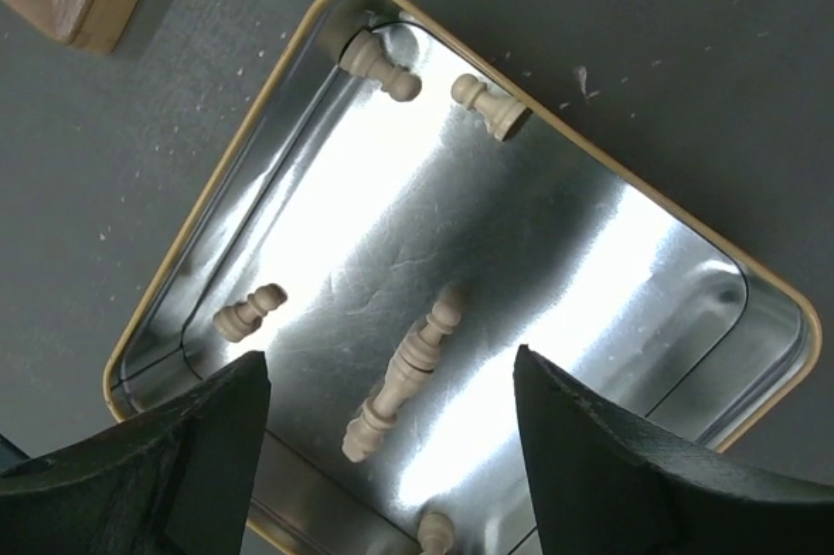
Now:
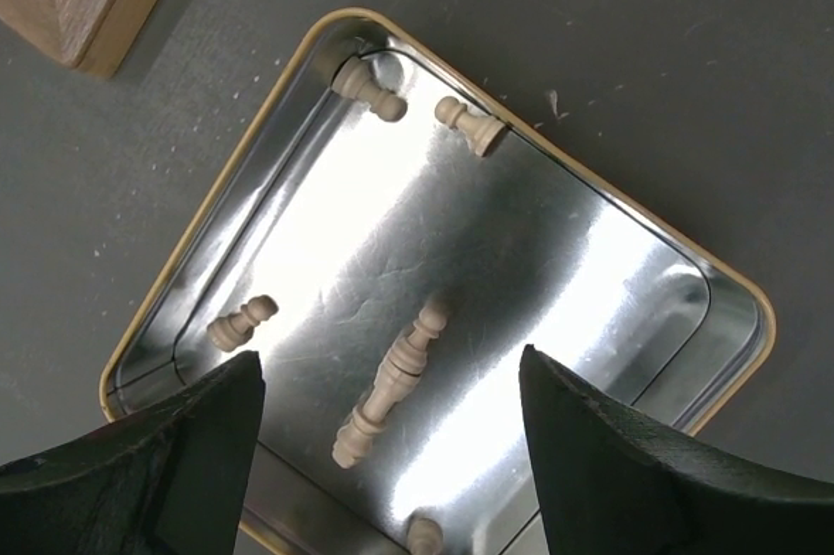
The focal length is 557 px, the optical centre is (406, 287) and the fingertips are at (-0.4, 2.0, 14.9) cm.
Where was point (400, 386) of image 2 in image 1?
[411, 382]
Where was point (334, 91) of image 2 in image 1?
[343, 68]
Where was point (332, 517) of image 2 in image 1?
[341, 508]
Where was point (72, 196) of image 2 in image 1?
[76, 177]
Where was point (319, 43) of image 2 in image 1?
[324, 17]
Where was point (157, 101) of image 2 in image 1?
[159, 77]
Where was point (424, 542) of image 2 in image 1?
[434, 538]
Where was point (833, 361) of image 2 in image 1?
out of view
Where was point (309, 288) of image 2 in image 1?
[317, 275]
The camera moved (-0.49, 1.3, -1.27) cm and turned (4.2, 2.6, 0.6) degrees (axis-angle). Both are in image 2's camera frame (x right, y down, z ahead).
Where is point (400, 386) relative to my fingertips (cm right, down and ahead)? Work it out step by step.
Match in image 1: (411, 382)
Lens distortion: small
Without the rotation = (411, 382) rotated by (-4.2, -2.6, -0.6) degrees = (387, 425)
Disparity in y = 425 − 386 = 39 px
Pixels from centre = 425 − 287 = 138 px
Depth = (focal length × move down − pixels from centre × move ahead) ÷ disparity = (557 × 1.3 − 138 × (-1.27)) ÷ 39 = (724.1 − (-175.26)) ÷ 39 = 899.36 ÷ 39 = 23.1 cm
Right of the camera = (x − centre x) × depth ÷ focal length = (400 − 406) × 23.1 ÷ 557 = -0.2 cm
Down from the camera = (y − centre y) × depth ÷ focal length = (386 − 287) × 23.1 ÷ 557 = 4.1 cm
Offset = (right, down, depth) − fingertips = (-0.2, 4.1, 23.1) − (-0.4, 2.0, 14.9) = (0.2, 2.1, 8.2) cm
Between the fingers? no
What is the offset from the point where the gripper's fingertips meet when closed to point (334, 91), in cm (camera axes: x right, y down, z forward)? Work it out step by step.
Match in image 1: (343, 68)
Lens distortion: small
Without the rotation = (343, 68) rotated by (-4.2, -2.6, -0.6) degrees = (317, 114)
Disparity in y = 114 − 91 = 23 px
Pixels from centre = 114 − 287 = -173 px
Depth = (focal length × move down − pixels from centre × move ahead) ÷ disparity = (557 × 1.3 − (-173) × (-1.27)) ÷ 23 = (724.1 − 219.71) ÷ 23 = 504.39 ÷ 23 = 21.9 cm
Right of the camera = (x − centre x) × depth ÷ focal length = (334 − 406) × 21.9 ÷ 557 = -2.8 cm
Down from the camera = (y − centre y) × depth ÷ focal length = (91 − 287) × 21.9 ÷ 557 = -7.7 cm
Offset = (right, down, depth) − fingertips = (-2.8, -7.7, 21.9) − (-0.4, 2.0, 14.9) = (-2.4, -9.7, 7.0) cm
Between the fingers? no
